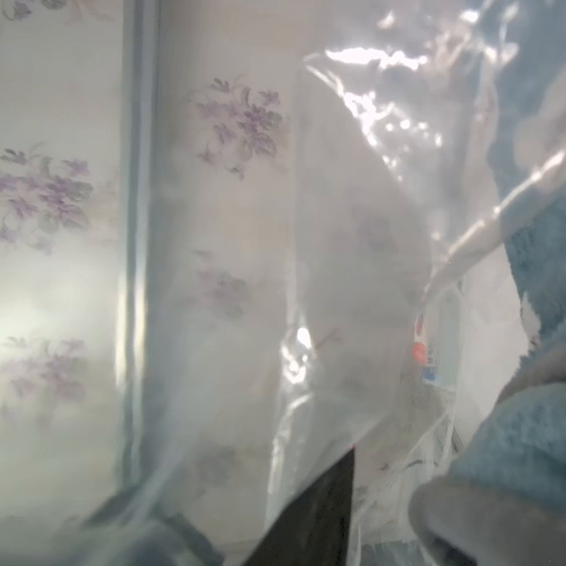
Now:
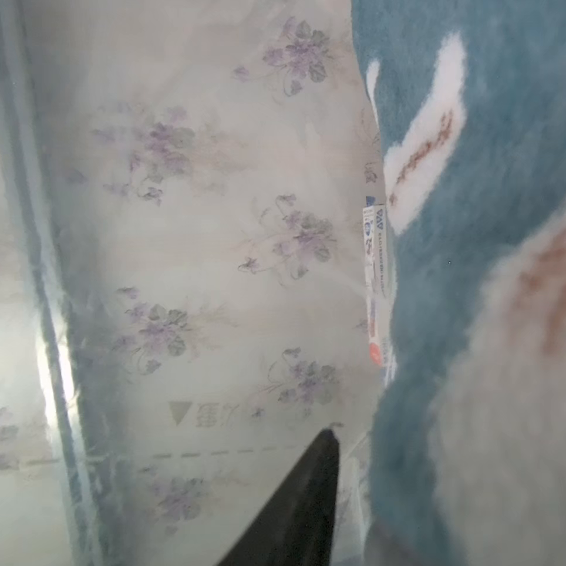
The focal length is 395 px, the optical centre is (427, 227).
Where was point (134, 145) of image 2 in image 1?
[229, 121]
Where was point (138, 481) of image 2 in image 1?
[179, 435]
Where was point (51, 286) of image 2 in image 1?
[140, 236]
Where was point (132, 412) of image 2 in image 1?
[186, 368]
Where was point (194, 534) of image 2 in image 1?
[219, 499]
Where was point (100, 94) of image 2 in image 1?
[209, 72]
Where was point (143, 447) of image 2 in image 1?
[189, 404]
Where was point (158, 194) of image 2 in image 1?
[242, 169]
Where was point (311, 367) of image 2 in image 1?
[352, 358]
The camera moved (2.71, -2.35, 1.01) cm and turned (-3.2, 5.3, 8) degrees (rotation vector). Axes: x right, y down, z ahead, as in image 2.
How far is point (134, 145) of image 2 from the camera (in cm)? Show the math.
Match in image 1: (229, 121)
Lens distortion: small, but non-square pixels can throw off triangulation
Depth ~ 45.5 cm
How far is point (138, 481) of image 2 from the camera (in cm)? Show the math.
Match in image 1: (179, 435)
Lens distortion: small, but non-square pixels can throw off triangulation
Depth ~ 52.5 cm
